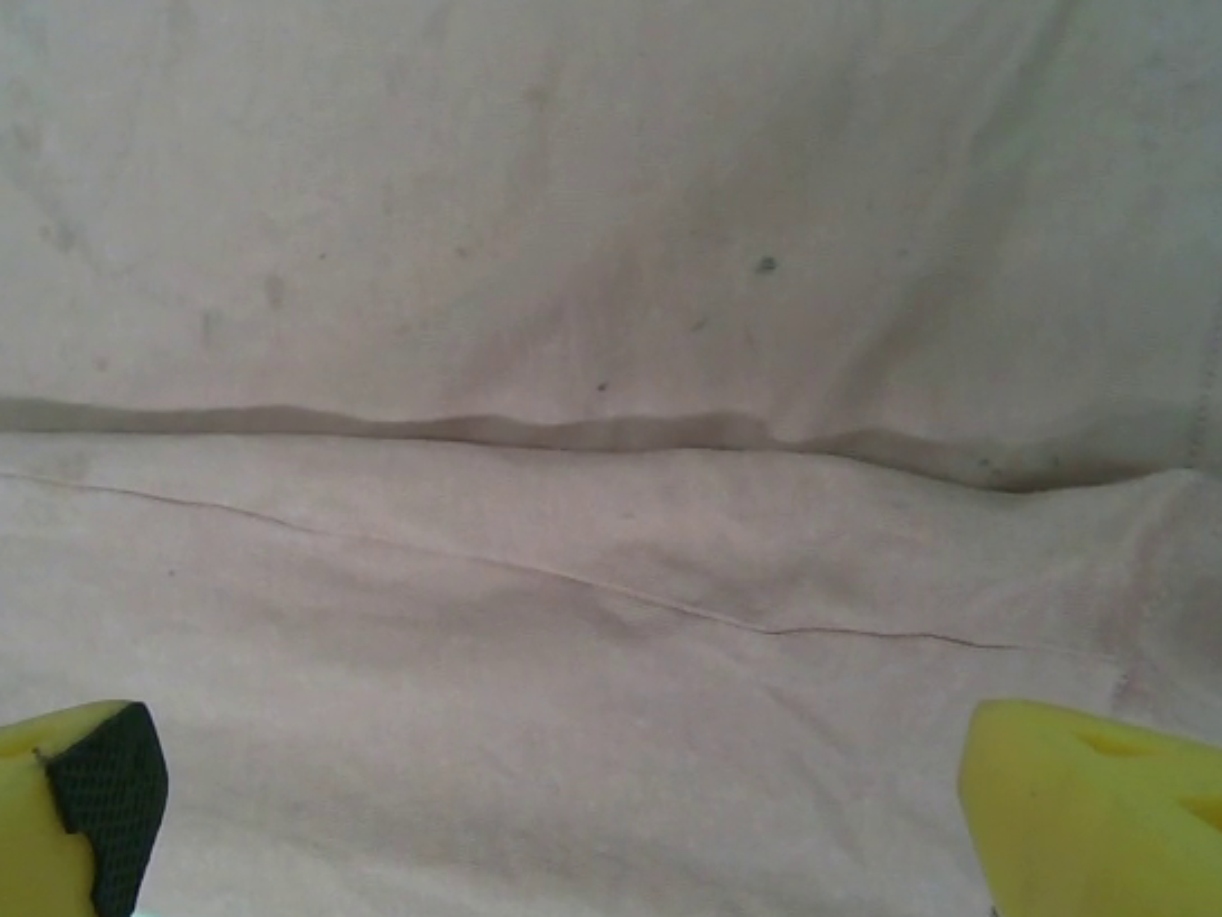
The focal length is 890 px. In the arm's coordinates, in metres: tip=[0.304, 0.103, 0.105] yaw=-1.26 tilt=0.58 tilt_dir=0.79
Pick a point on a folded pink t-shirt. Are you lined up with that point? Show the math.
Folded pink t-shirt: pixel (557, 561)
Spot straight below the gripper: (688, 608)
Gap right in the picture ≈ -0.028 m
Gap up in the picture ≈ 0.009 m
Picture right, in the arm's axes = (cos(yaw), sin(yaw)) = (cos(-1.26), sin(-1.26)) = (0.306, -0.952)
Picture up, in the arm's axes = (-sin(yaw), cos(yaw)) = (0.952, 0.306)
Move = gap right · picture right + gap up · picture up = -0.028 · (0.306, -0.952) + 0.009 · (0.952, 0.306) = (0.000, 0.029) m
Goal = tip + move = (0.304, 0.103) + (0.000, 0.029) = (0.304, 0.132) m
Length of the move = √(0.000² + 0.029²) = 0.029 m
Lined up (within 0.02 m)? 0.029 ≥ 0.02, so no
